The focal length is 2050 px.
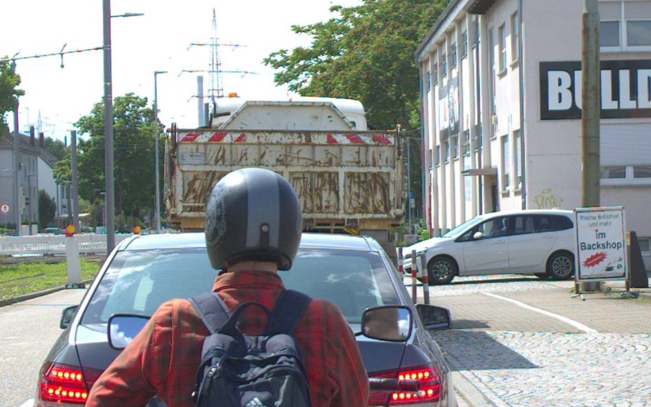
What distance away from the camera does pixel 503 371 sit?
1988 cm

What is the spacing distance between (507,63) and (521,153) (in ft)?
13.9

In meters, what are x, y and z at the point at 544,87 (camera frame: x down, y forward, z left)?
(-2.79, 49.65, -5.30)

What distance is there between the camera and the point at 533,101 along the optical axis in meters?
52.1

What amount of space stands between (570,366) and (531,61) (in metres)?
32.1

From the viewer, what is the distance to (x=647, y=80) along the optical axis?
1953 inches

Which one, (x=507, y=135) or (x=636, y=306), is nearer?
(x=636, y=306)

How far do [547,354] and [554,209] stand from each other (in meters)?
24.7

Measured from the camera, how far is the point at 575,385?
18064 mm

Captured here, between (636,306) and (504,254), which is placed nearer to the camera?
(636,306)

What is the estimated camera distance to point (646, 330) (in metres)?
25.3

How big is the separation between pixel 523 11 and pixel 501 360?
111 feet

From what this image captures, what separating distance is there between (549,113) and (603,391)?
107 ft

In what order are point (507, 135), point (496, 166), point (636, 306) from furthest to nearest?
point (496, 166) > point (507, 135) > point (636, 306)

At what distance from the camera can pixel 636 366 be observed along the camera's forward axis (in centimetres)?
1975

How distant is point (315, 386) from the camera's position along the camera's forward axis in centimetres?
483

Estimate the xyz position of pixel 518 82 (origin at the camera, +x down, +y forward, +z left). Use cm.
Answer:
(-327, 5566, -525)

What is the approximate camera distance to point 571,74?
49.6 meters

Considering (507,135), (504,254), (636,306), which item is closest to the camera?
(636,306)

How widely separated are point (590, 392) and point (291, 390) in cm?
1299

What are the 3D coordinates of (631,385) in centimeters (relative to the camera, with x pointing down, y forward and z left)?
(157, 1773, -266)

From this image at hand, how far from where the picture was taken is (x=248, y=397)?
183 inches
